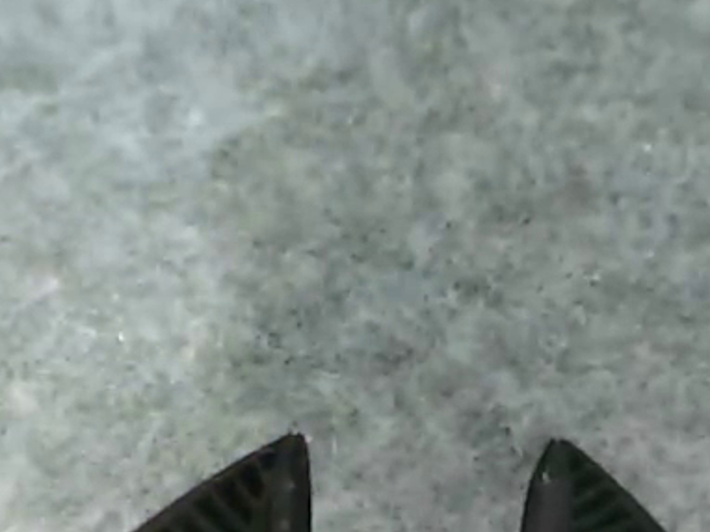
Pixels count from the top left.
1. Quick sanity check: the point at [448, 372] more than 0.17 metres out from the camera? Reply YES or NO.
NO.
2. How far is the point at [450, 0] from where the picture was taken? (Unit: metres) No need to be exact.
0.11
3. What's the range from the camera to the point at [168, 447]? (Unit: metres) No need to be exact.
0.13
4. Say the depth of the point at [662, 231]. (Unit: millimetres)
117
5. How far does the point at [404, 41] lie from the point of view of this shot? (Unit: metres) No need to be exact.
0.11
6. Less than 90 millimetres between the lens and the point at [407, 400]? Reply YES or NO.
NO.
